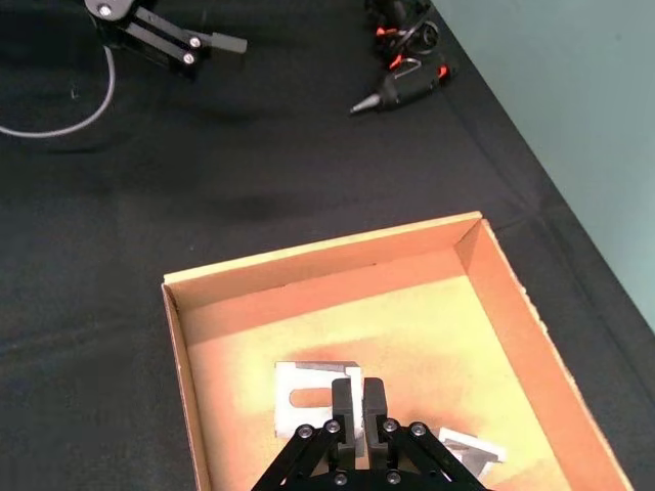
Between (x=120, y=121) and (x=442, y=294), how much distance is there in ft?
0.844

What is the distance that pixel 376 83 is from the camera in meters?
0.354

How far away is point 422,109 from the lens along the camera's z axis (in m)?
0.354

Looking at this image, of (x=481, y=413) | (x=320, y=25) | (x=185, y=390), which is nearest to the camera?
(x=185, y=390)

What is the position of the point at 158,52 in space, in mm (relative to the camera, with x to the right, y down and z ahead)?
(-87, -100, 207)

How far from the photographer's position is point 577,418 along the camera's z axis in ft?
0.736

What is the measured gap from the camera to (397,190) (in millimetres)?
309

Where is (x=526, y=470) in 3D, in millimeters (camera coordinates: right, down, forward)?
(118, 132, 236)

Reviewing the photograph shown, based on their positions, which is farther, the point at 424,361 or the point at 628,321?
the point at 628,321

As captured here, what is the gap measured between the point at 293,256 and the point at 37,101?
0.713ft

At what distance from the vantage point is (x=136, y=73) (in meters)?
0.307

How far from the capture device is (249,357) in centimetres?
23.2

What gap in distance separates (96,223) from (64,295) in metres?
0.048

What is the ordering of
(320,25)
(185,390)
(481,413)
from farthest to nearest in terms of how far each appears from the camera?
(320,25)
(481,413)
(185,390)

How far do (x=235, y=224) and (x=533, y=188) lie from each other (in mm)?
246

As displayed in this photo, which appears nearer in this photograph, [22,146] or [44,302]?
[44,302]

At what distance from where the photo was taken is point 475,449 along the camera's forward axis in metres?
0.197

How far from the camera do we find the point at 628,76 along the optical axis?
0.358 meters

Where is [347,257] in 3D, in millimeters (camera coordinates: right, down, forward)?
(13, 7, 252)

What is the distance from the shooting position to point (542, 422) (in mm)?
247

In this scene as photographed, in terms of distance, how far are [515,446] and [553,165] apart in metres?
0.319

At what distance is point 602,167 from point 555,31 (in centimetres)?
14.5

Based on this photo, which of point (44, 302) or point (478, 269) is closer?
point (44, 302)
